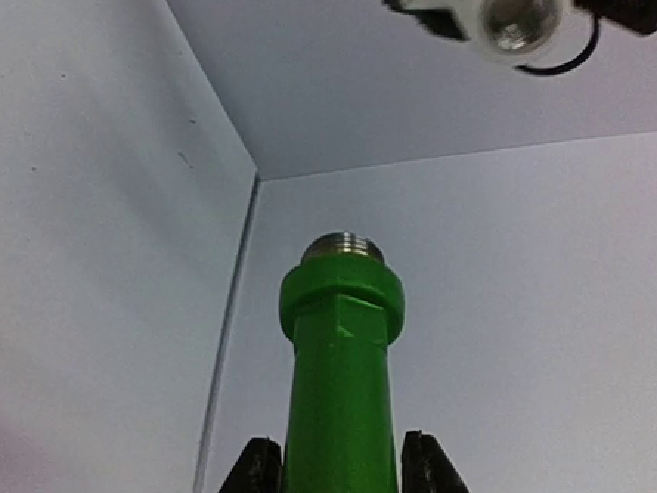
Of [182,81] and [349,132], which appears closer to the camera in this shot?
[182,81]

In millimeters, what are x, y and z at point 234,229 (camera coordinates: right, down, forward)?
(-144, -25, 766)

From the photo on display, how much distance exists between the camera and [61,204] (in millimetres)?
423

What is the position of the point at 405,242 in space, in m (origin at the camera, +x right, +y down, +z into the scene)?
(0.116, -0.005, 0.768)

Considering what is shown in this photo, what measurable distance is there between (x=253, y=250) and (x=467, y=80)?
43.6 centimetres

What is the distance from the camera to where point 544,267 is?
67.5cm

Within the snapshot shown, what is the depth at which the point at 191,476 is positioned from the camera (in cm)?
57.5

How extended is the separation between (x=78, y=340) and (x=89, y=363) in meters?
0.026

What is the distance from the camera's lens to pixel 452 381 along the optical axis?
0.623 metres

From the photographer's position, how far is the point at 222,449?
0.644 m

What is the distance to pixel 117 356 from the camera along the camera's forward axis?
1.580 ft

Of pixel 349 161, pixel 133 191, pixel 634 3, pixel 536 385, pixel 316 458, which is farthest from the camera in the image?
pixel 349 161

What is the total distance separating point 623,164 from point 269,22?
0.600m

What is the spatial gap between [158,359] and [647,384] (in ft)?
1.937

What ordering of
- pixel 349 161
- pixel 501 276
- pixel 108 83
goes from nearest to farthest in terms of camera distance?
pixel 108 83 → pixel 501 276 → pixel 349 161

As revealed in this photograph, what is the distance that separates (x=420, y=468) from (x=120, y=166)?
0.509 meters

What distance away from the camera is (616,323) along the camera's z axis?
596mm

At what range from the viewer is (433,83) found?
72.5 cm

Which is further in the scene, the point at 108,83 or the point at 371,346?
the point at 108,83

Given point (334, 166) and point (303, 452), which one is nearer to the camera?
point (303, 452)

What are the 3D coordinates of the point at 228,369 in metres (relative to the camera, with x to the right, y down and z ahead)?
(-0.145, 0.179, 0.714)

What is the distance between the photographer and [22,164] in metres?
0.377

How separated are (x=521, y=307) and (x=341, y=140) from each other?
1.304ft
